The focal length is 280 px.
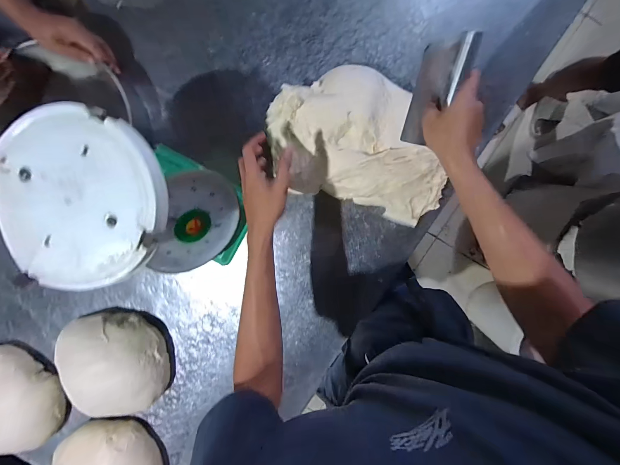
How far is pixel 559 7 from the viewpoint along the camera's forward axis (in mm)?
537

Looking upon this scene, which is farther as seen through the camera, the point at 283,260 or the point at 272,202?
the point at 283,260

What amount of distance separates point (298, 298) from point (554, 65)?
163.9 centimetres

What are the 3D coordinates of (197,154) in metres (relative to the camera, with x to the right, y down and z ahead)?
(-0.254, -0.176, 0.622)

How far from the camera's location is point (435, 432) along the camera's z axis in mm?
235

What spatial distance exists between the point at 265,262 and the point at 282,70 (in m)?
0.418

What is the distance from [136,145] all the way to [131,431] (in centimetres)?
69.7

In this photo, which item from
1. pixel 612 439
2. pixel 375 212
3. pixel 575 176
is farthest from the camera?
pixel 575 176

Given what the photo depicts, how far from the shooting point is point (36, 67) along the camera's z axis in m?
0.654

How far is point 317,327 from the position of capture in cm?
64.5

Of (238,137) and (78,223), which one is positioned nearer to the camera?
(78,223)

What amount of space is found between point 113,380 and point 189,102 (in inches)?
24.16

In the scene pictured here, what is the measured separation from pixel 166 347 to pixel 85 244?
0.382 meters

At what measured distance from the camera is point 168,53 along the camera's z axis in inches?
22.96

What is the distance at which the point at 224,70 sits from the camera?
58.2 cm

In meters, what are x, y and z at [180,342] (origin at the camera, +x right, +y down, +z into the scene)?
(-0.306, 0.260, 0.652)

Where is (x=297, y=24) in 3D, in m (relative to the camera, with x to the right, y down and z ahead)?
(-0.026, -0.425, 0.564)

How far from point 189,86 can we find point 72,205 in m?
0.363

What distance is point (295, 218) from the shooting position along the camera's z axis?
61.4 centimetres

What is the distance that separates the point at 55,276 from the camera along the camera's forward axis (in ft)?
1.189

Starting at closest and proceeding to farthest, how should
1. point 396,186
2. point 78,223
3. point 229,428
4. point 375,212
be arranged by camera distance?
point 229,428 → point 78,223 → point 396,186 → point 375,212

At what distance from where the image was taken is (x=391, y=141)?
519mm

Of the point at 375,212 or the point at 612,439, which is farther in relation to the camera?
the point at 375,212
